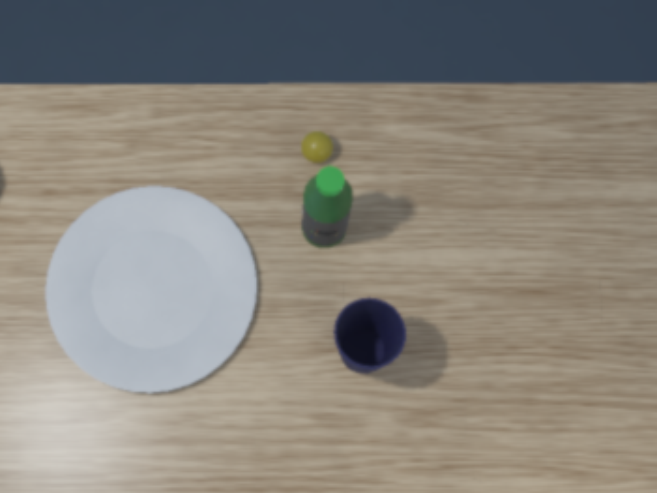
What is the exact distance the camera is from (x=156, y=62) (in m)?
2.25

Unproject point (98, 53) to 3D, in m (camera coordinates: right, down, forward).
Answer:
(-0.494, -0.413, 2.248)

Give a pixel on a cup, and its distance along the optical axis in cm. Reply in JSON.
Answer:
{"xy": [369, 334], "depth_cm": 127.8}

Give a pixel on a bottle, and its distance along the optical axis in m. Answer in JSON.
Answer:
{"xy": [326, 209], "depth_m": 1.181}

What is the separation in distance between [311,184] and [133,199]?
0.819 ft

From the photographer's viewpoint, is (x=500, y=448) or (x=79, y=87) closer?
(x=500, y=448)

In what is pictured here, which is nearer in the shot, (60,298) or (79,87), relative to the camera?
(60,298)

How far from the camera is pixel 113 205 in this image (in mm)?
1297

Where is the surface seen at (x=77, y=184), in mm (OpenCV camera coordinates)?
(-315, -77, 1318)

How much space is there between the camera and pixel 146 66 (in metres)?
2.24

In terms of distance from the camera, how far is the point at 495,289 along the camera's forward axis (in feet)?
4.28

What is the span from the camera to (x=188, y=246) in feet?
4.26

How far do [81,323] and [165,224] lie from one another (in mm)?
158

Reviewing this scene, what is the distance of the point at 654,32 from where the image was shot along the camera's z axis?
231.4 centimetres

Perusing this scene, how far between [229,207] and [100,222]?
160 millimetres

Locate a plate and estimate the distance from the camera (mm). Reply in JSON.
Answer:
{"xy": [150, 289], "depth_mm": 1281}

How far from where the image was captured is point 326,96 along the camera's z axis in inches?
53.75

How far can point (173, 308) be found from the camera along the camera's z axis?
127.6 cm

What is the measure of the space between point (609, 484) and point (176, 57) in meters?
1.37
